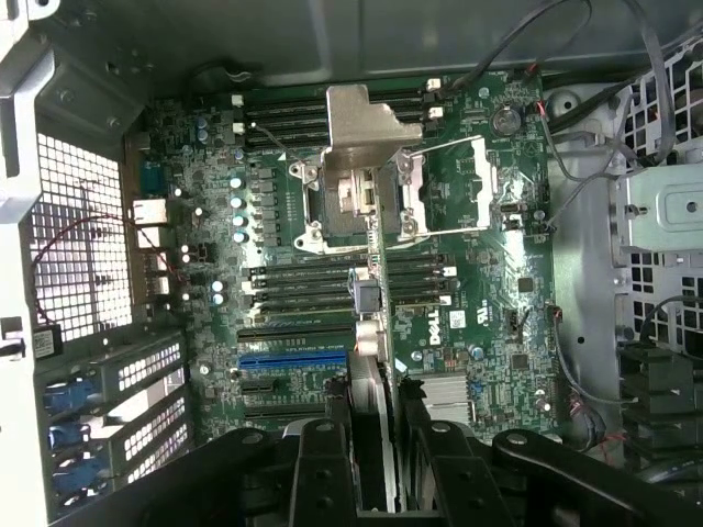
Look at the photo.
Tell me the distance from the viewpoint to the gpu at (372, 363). 0.148 m
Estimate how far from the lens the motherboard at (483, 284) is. 0.327 m
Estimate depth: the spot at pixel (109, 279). 0.274 m
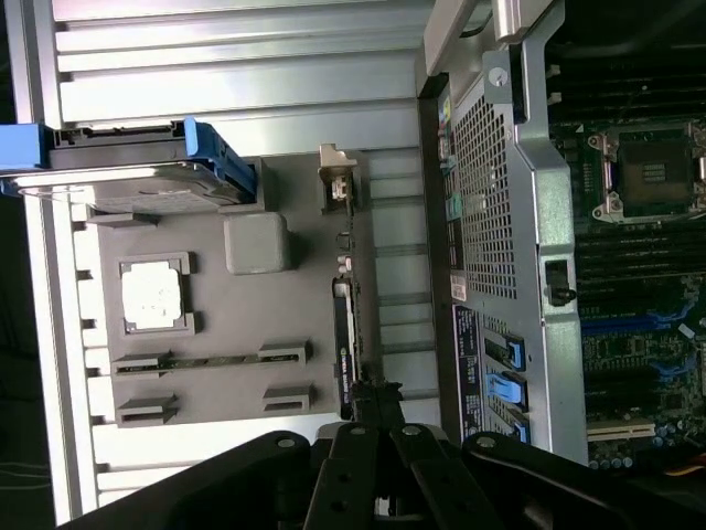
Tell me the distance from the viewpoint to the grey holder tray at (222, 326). 0.344 m
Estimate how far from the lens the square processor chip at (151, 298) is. 0.328 m
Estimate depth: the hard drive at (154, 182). 0.213 m
